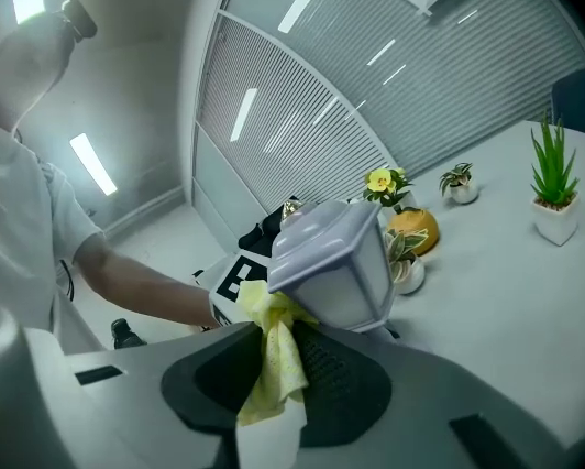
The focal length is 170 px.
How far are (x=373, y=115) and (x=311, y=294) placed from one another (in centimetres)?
86.5

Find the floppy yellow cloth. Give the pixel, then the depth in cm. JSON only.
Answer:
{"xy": [276, 340], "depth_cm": 9.2}

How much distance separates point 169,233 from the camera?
2819mm

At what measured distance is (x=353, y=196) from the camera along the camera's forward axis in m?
0.915

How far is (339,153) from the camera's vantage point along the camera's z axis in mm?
830

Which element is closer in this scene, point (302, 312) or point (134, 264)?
point (302, 312)

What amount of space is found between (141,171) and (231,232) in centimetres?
192.9

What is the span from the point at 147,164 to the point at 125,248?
172.0cm

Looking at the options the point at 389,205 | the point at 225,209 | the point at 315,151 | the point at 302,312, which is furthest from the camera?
the point at 225,209

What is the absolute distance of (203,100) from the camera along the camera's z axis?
122.6cm

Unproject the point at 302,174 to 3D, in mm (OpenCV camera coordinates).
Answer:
(72, -393, 1056)

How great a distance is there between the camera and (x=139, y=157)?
5.998 feet

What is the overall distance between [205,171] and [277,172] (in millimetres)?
1385

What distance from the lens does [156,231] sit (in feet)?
8.874

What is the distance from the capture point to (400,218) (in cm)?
27.2

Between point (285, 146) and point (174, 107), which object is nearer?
point (285, 146)

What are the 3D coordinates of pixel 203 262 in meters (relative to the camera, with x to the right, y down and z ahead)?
(-1.762, 0.559, 3.001)

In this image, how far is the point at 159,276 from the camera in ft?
0.661
